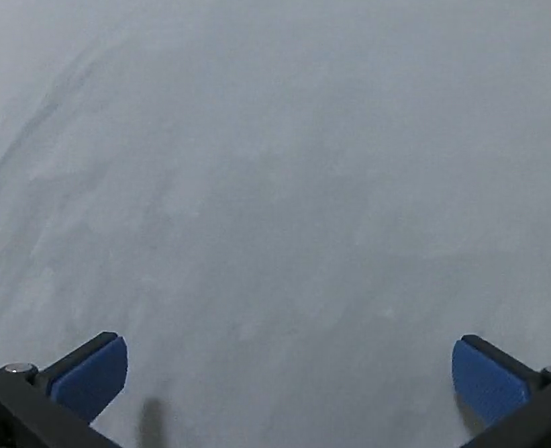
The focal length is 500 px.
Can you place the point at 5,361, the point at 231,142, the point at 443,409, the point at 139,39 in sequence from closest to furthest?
the point at 443,409
the point at 5,361
the point at 231,142
the point at 139,39

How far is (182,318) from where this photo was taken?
0.652 ft

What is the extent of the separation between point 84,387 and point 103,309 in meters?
0.11

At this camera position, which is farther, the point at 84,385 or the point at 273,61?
the point at 273,61

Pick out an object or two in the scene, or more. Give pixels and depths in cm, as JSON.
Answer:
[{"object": "bed", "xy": [291, 118], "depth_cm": 28.3}]

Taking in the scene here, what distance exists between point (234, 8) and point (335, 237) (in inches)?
11.71

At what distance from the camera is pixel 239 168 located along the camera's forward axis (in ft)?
0.85

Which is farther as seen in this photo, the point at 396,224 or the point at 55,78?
the point at 55,78

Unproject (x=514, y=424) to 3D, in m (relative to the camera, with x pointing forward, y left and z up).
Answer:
(0.068, -0.037, -0.032)

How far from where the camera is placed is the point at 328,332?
0.601 feet

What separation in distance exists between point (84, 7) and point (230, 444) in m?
0.54

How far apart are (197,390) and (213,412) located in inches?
0.45

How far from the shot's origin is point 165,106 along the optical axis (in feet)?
1.05

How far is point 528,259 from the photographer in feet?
0.62

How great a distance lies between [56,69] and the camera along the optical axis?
1.327 ft

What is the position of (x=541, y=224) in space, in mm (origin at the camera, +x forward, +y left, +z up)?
(199, -117, 0)

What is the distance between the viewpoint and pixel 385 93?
287 mm

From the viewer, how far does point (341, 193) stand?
234mm
